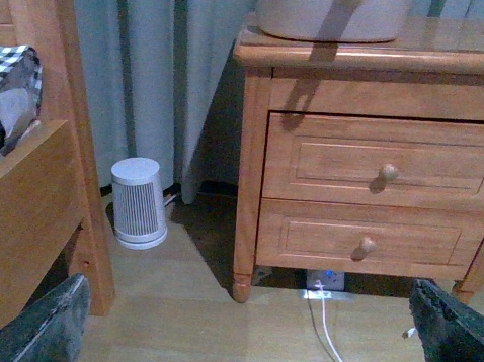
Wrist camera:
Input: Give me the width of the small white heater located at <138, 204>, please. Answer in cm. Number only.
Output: 11.1
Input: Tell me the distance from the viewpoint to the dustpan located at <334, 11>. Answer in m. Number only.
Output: 0.534
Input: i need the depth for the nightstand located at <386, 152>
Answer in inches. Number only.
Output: 24.5
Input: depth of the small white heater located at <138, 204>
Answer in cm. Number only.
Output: 89.3
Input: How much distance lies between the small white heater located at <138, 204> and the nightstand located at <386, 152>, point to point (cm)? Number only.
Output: 51.7
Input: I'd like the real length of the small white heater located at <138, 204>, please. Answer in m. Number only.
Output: 0.214
